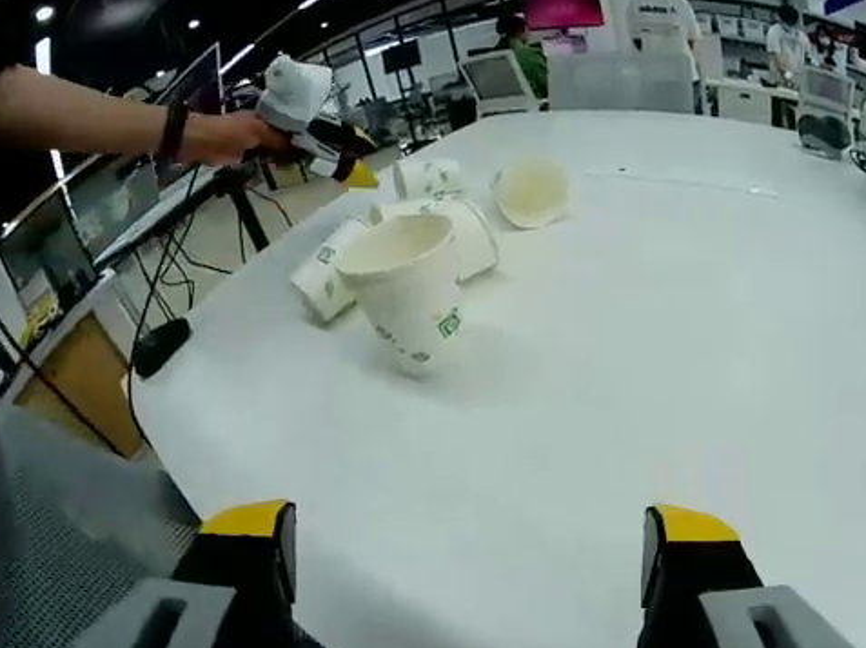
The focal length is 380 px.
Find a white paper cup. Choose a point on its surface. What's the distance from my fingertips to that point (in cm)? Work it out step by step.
Where the fingertips would meet: pixel (497, 481), depth ≈ 12.8 cm
White paper cup: pixel (531, 189), depth ≈ 37.8 cm
Forward = object depth - fingertip depth = 37.8 - 12.8 = 25.0 cm
Right of the fingertips ≈ 5.7 cm
Down from the fingertips ≈ -19.6 cm
Total distance = sqrt(forward^2 + right^2 + down^2) = sqrt(25.0^2 + 5.7^2 + (-19.6)^2) = 32.3 cm
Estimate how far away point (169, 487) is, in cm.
22.1
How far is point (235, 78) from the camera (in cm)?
426.8
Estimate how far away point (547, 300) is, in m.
0.295
